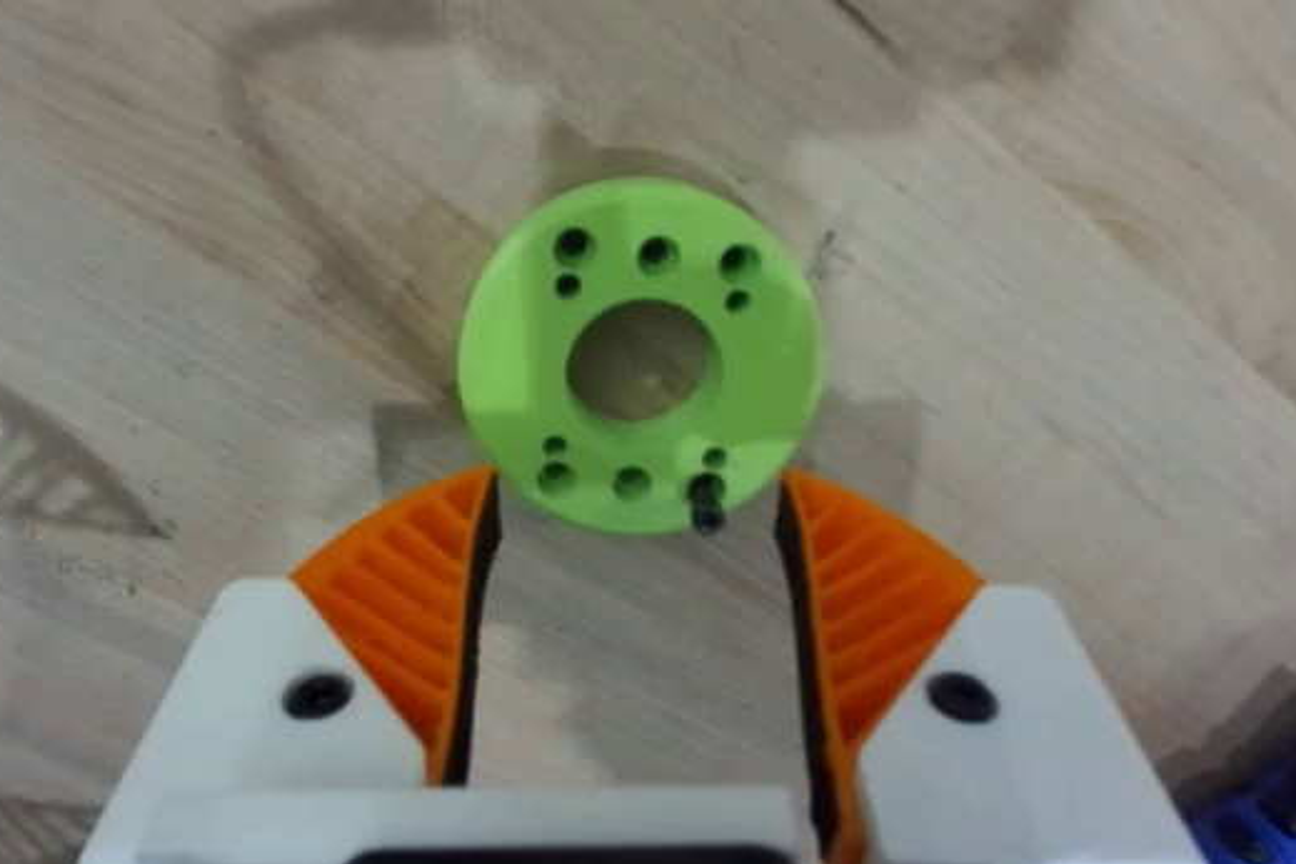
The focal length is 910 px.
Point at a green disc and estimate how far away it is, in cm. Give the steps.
Pixel: (638, 238)
Edges: (460, 355), (817, 355)
Span in pixels = 817 − 460 = 357 px
True span ≈ 8.4 cm
Depth = focal length × true span / span in pixels = 910 × 8.4 / 357 = 21.4 cm
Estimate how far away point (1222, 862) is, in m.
0.282
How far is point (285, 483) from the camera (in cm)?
24.1
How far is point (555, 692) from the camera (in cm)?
27.6
